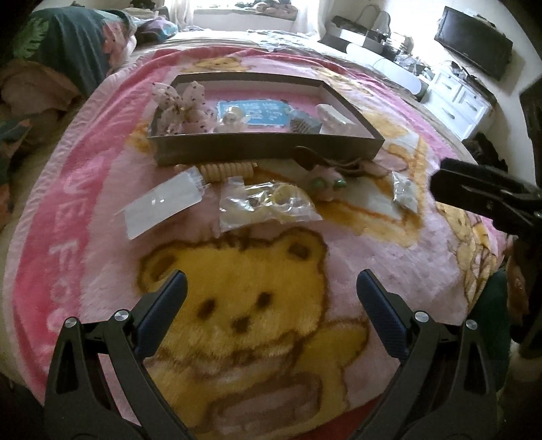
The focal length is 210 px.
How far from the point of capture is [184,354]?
10.5cm

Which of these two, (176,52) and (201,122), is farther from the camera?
(176,52)

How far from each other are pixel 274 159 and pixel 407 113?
58.4cm

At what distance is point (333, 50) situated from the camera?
1094 mm

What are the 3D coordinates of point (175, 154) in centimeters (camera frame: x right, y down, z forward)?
(-10.0, -6.5, 19.7)

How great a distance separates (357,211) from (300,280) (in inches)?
4.12

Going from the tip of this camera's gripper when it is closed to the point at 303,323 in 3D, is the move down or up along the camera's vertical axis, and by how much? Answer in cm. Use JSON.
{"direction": "down", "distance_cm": 4.1}

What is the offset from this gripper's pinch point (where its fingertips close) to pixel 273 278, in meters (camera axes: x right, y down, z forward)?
(0.003, 0.011, 0.019)

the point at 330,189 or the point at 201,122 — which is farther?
the point at 201,122

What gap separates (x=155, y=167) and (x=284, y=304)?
0.191 meters

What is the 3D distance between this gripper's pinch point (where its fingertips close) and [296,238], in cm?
5.1

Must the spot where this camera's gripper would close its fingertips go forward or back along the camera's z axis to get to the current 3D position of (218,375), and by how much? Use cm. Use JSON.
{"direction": "back", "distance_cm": 2.8}

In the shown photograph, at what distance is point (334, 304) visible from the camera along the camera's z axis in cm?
14.1

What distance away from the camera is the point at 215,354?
0.110m

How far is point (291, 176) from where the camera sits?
0.725ft

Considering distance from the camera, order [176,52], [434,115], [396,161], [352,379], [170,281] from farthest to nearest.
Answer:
[434,115], [176,52], [396,161], [352,379], [170,281]

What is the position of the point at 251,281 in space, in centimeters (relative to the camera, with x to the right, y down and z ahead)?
(-1.3, 4.8, 14.5)

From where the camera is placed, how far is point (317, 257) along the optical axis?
16.4 centimetres

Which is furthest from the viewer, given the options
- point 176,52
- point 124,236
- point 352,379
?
point 176,52

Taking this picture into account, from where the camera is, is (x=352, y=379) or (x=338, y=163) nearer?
(x=352, y=379)

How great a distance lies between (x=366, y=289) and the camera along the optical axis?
9.7cm

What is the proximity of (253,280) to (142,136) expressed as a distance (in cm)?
24.3

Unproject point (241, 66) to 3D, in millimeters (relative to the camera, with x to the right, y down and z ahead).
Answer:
(-78, -401, 454)

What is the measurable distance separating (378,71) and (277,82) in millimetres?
1073

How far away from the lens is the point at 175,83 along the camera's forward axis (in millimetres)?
290

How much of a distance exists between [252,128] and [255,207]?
148 millimetres

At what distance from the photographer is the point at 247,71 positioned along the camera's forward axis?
43.3 centimetres
